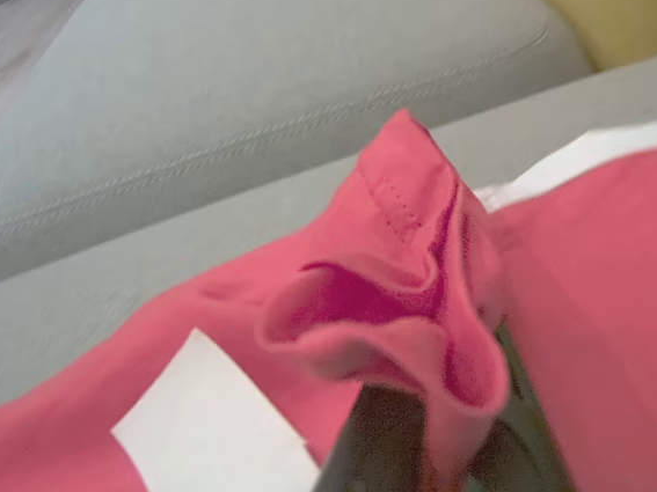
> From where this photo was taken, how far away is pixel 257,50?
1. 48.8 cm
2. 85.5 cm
1
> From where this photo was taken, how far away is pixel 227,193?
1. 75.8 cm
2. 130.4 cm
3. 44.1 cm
3
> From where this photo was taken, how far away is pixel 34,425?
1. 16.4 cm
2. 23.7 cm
1
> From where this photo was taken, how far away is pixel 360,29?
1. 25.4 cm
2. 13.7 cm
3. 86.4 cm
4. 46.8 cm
4
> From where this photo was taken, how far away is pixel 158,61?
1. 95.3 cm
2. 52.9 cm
2
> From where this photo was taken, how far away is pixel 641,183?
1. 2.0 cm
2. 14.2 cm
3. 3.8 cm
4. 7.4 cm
2
